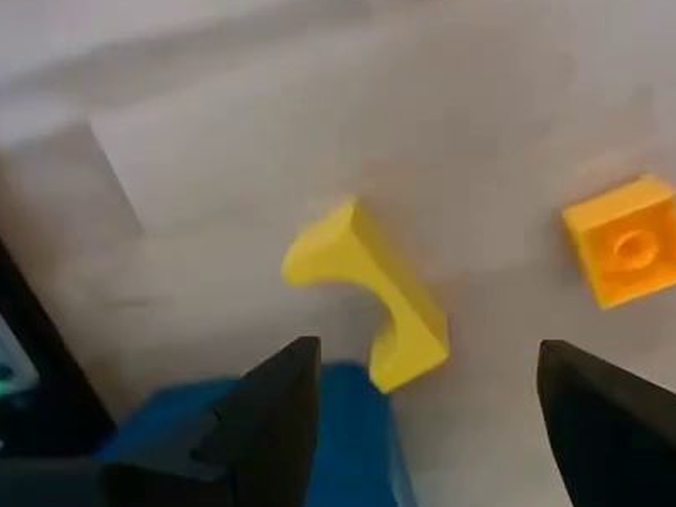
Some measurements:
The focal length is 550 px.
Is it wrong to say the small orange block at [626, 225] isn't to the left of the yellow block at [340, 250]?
no
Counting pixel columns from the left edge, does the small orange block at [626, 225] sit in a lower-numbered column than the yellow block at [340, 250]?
no
